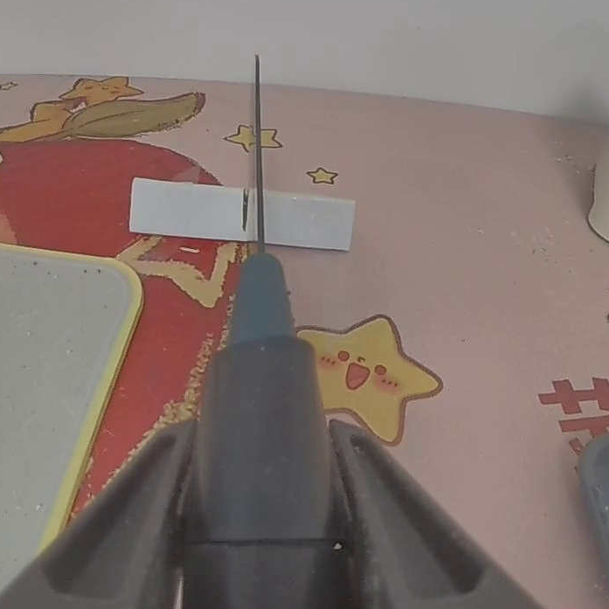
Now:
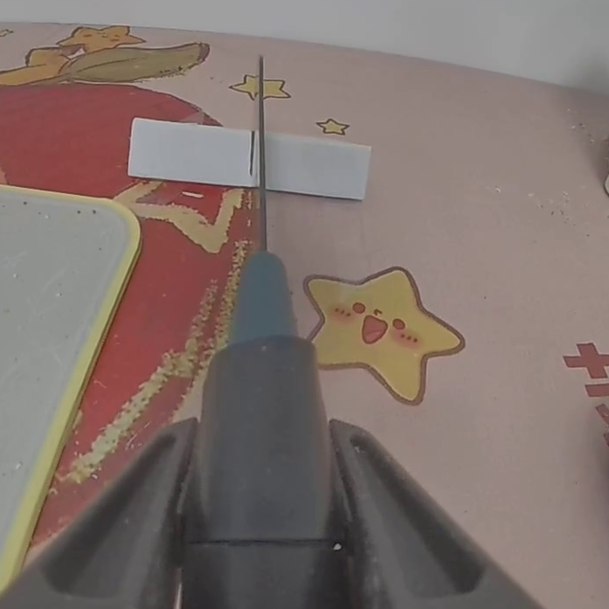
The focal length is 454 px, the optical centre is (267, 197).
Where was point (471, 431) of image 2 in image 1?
[446, 468]
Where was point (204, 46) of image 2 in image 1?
[199, 96]
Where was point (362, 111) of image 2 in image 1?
[350, 157]
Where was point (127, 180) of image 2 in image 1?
[128, 237]
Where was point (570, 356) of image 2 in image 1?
[546, 393]
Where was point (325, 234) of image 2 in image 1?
[313, 285]
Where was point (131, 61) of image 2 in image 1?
[130, 114]
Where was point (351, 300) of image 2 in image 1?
[336, 348]
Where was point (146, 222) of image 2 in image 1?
[147, 279]
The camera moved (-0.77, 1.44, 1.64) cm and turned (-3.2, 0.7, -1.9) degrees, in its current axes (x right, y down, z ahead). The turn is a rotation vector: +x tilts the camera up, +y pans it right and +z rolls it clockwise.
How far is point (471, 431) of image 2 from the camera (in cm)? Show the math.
Match in image 1: (446, 468)
Lens distortion: too large to triangulate
Estimated depth ≈ 13.2 cm
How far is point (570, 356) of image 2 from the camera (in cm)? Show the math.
Match in image 1: (546, 393)
Lens distortion: too large to triangulate
Estimated depth ≈ 15.8 cm
